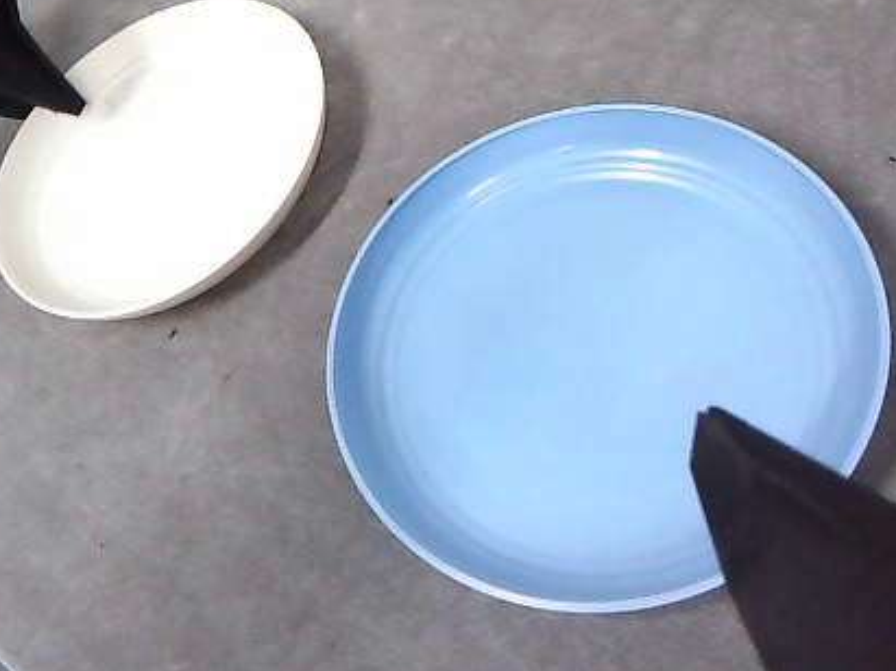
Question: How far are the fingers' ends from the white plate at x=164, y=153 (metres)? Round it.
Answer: 0.42

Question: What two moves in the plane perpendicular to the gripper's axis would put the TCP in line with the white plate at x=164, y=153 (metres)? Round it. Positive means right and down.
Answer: [-0.09, 0.09]

